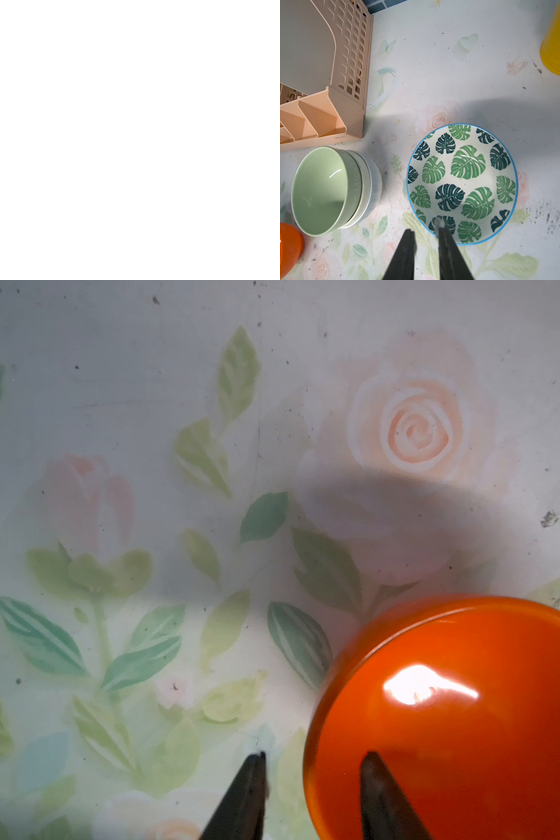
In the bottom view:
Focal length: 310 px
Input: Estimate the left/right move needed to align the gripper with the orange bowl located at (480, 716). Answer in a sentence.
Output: The off-center distance of the orange bowl located at (480, 716) from the gripper centerline is 2.8 in right.
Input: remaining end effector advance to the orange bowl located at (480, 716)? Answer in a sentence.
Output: Along the gripper's pointing direction, the orange bowl located at (480, 716) lies ahead of the fingertips by 1.3 in.
